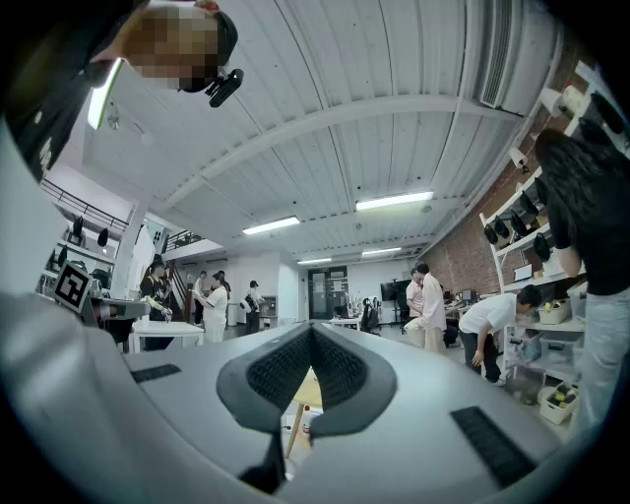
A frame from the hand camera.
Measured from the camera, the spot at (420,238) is 438 cm away.
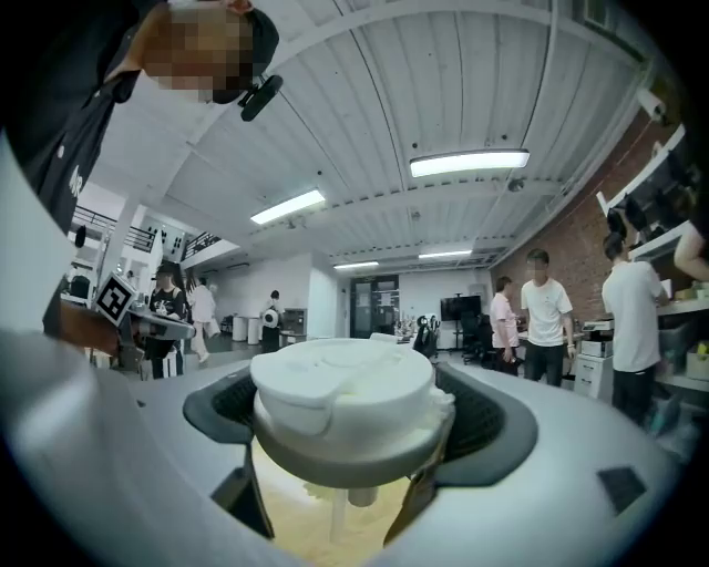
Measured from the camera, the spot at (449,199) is 214 cm away.
